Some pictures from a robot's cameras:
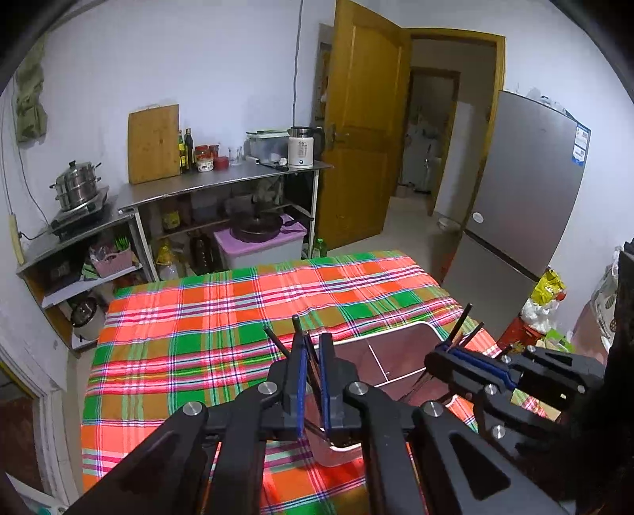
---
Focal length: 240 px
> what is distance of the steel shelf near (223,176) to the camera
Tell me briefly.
Somewhere near 43.8 inches.
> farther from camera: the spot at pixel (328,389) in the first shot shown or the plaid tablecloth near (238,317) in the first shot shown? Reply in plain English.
Probably the plaid tablecloth near (238,317) in the first shot shown.
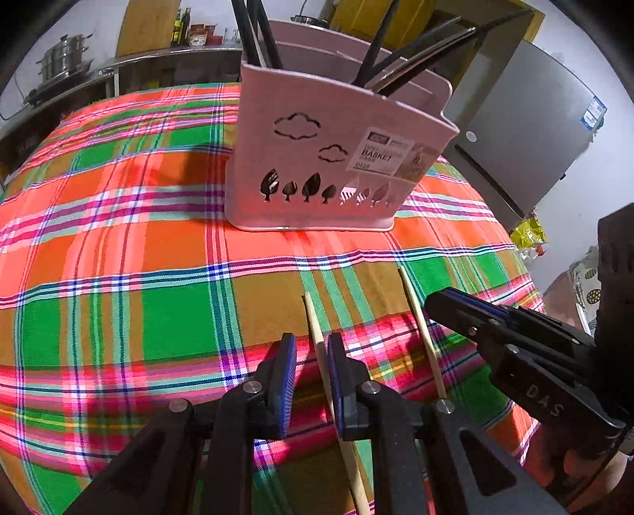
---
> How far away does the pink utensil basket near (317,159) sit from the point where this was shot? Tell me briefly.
Approximately 5.2 inches.
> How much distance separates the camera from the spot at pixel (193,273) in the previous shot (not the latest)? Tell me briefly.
Close to 61.7 inches.
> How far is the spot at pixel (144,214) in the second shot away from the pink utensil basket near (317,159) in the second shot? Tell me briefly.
About 5.0 inches.
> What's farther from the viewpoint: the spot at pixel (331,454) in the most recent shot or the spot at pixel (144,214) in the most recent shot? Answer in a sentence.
That would be the spot at pixel (144,214) in the most recent shot.
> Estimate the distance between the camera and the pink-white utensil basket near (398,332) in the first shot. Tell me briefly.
Around 9.9 inches.
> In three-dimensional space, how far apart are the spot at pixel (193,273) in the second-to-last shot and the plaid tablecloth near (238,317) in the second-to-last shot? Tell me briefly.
Approximately 53.4 inches.
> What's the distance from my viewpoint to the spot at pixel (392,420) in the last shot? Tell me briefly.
It's roughly 2.4 inches from the lens.
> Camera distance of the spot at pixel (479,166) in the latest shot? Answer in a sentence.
The camera is 34.0 inches from the spot at pixel (479,166) in the latest shot.
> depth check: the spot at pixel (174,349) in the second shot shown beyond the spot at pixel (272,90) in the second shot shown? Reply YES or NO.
YES
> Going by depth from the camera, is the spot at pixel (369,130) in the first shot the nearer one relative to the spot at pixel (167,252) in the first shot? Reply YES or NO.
NO
